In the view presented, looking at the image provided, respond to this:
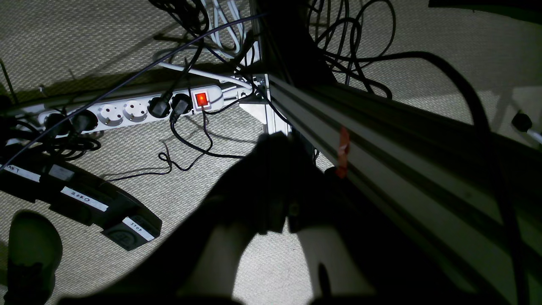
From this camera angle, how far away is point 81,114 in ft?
1.42

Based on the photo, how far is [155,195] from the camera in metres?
0.61

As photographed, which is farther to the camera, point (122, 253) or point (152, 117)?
point (122, 253)

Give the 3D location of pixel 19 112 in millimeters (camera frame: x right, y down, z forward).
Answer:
(-482, -81, 423)

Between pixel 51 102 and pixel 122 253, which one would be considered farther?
pixel 122 253

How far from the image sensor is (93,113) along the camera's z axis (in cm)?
44.0

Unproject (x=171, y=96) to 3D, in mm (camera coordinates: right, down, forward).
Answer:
(-207, -116, 458)

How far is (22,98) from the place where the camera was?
0.45m

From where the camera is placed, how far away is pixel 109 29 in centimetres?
43.4

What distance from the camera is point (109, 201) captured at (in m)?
0.55

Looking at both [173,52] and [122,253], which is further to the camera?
[122,253]

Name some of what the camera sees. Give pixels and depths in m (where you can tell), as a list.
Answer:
- aluminium frame rail (402, 140)
- white power strip (127, 110): 0.450 m
- shoe (29, 250)

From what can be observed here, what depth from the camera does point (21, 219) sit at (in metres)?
0.53

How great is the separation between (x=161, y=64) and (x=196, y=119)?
0.14 metres

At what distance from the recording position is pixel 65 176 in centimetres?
49.7

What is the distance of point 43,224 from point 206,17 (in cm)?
61.8

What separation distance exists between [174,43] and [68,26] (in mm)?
185

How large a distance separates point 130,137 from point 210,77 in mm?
240
